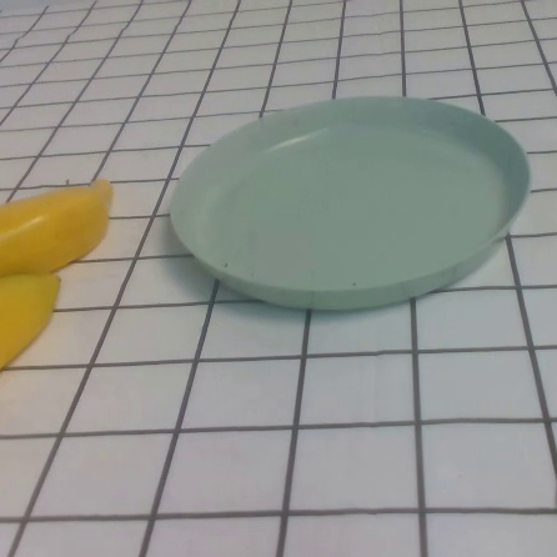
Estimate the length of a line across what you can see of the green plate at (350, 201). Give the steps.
Physical span ≈ 18.7 cm
Edges: (171, 204), (522, 204)
Span in pixels = 522 - 171 = 351 px
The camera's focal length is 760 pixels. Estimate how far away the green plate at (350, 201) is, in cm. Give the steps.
Depth = focal length * physical span / span in pixels = 760 * 18.7 / 351 = 40.5 cm
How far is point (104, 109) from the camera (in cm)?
58.0
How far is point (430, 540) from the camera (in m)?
0.261
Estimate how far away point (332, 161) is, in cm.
46.2
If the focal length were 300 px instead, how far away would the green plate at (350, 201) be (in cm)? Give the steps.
Depth = focal length * physical span / span in pixels = 300 * 18.7 / 351 = 16.0 cm
